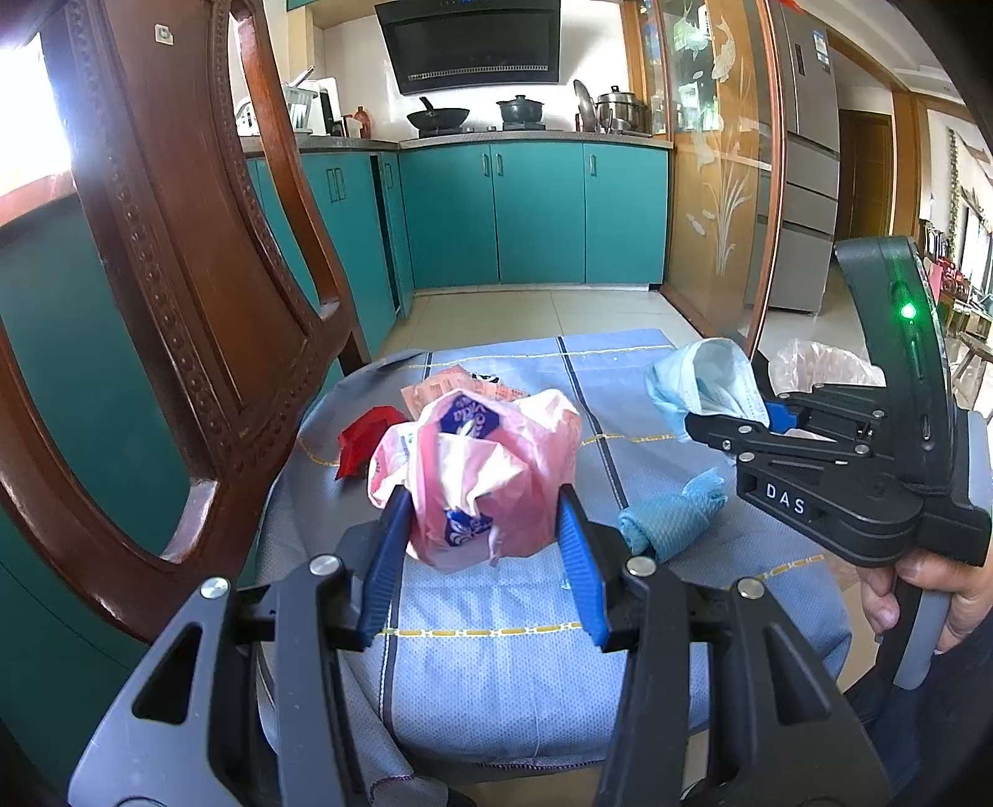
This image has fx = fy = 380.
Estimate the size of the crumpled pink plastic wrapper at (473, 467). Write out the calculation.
Physical size: about 6.2 cm
Endpoints: (467, 567), (478, 390)
Size in pixels = sqrt((478 - 467)^2 + (567 - 390)^2) = 177 px
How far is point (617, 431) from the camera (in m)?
0.332
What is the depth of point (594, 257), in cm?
172.2
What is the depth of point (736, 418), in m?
0.167
